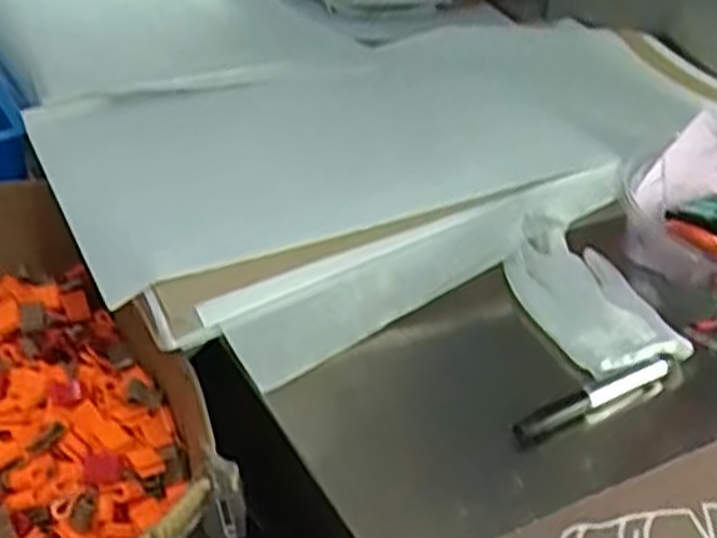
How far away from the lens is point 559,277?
0.695 metres

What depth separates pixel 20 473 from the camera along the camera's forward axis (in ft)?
1.968

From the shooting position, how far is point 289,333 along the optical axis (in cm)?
62.2

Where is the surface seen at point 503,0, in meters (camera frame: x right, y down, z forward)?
(0.207, -0.383, 1.271)

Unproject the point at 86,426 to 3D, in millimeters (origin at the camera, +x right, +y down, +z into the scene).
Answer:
(-199, 115, 637)

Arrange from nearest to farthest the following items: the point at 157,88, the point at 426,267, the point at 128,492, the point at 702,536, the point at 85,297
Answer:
the point at 702,536
the point at 128,492
the point at 426,267
the point at 85,297
the point at 157,88

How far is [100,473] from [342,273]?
0.727ft

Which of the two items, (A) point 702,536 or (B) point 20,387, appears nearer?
(A) point 702,536

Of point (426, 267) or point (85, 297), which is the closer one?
point (426, 267)

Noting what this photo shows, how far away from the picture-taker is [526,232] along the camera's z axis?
71.5 cm

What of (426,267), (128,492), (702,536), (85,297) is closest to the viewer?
(702,536)

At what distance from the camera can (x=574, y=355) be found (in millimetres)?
624

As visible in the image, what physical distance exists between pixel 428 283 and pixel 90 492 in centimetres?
28.4

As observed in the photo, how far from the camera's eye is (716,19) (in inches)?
47.41

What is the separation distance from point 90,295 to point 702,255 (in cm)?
51.7

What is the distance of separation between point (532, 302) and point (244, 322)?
8.64 inches

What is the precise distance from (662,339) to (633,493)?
13.5 cm

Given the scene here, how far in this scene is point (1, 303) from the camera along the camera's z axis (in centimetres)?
74.8

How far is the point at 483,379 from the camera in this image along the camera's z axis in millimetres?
754

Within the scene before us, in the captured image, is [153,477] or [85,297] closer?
[153,477]

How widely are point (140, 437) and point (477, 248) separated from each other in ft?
0.953

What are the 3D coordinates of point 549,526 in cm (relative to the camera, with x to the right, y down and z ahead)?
(10.8, 14.6, 50.6)

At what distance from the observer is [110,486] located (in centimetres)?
60.2
